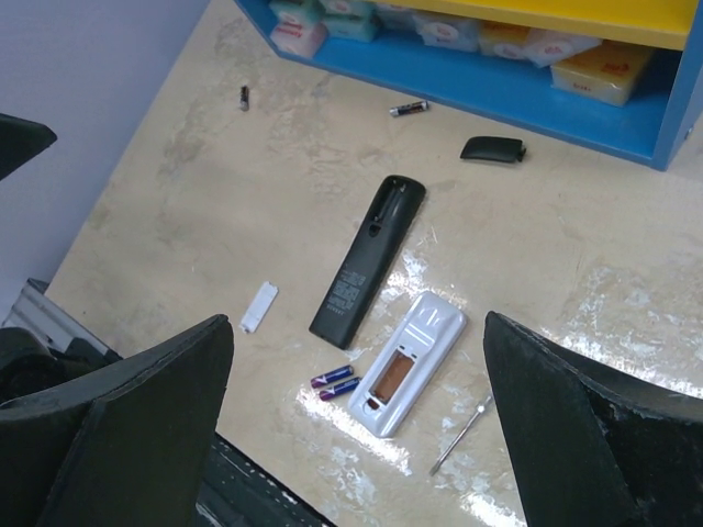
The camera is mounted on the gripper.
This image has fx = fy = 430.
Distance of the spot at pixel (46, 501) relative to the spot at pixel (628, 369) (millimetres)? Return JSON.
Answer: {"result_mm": 358}
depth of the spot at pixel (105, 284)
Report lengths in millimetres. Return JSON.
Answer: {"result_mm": 622}
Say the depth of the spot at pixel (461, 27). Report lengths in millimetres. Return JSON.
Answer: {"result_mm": 414}
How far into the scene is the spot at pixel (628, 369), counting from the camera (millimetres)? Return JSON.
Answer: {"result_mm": 319}
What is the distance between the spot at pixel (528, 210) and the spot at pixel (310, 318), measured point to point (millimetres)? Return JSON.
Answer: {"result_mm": 239}
